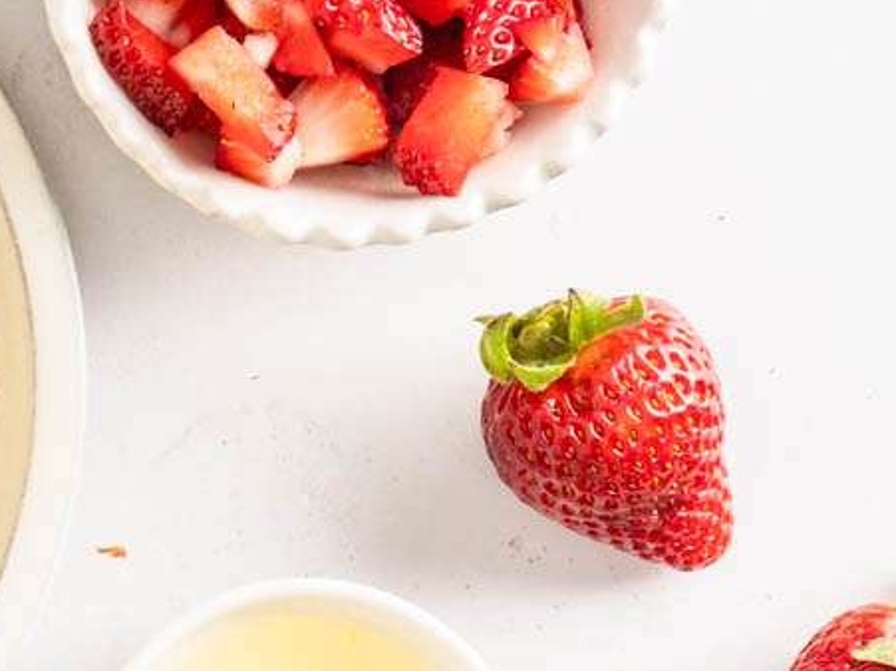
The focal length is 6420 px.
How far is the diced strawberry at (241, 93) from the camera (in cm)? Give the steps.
Edge pixels: (194, 39), (278, 155)
True size ~ 2.5 cm
Apparent size = sqrt((278 - 194)**2 + (155 - 39)**2) = 143 px
Distance from the camera = focal length * true size / apparent size = 6420 * 2.5 / 143 = 112.2 cm
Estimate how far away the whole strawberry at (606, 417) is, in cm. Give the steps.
Edge pixels: (632, 295), (632, 558)
True size ~ 4.6 cm
Apparent size = 558 - 295 = 263 px
Distance from the camera = focal length * true size / apparent size = 6420 * 4.6 / 263 = 112.3 cm
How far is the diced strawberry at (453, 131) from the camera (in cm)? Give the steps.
Edge pixels: (478, 73), (426, 197)
True size ~ 2.3 cm
Apparent size = sqrt((478 - 426)**2 + (197 - 73)**2) = 134 px
Distance from the camera = focal length * true size / apparent size = 6420 * 2.3 / 134 = 110.2 cm
